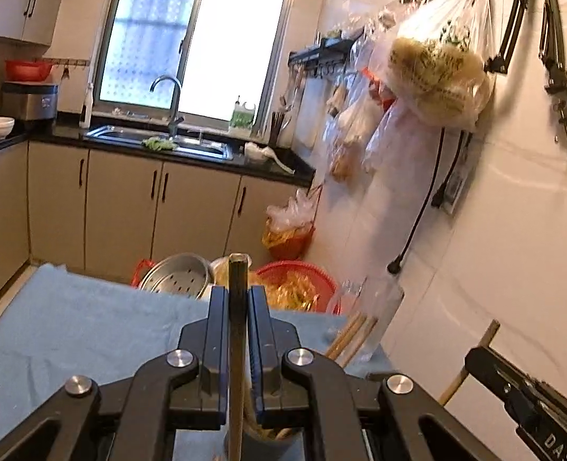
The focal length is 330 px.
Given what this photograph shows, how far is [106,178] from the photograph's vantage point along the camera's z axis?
4.365 feet

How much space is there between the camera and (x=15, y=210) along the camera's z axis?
3.827ft

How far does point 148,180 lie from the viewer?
137.8cm

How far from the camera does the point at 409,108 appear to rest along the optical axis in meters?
0.63

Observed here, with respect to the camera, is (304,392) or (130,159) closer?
(304,392)

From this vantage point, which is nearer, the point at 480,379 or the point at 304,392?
the point at 304,392

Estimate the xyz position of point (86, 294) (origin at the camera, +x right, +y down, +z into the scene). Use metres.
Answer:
(-0.344, 0.121, 0.493)

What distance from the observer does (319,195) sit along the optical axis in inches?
55.94

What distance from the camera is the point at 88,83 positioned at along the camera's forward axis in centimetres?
148.1

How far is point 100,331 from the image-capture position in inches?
17.02

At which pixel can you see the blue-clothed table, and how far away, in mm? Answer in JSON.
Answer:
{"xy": [64, 335], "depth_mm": 391}

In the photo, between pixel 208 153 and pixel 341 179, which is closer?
pixel 341 179

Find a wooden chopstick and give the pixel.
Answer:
(235, 456)

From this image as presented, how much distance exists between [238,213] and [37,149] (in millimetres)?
1051

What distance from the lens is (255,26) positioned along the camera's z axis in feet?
5.77

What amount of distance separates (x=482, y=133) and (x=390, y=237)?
0.39 meters

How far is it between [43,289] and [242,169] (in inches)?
43.25

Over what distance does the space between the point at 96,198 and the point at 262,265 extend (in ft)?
2.95

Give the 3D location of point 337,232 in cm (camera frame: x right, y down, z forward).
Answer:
(20.2, 0.9, 119.7)
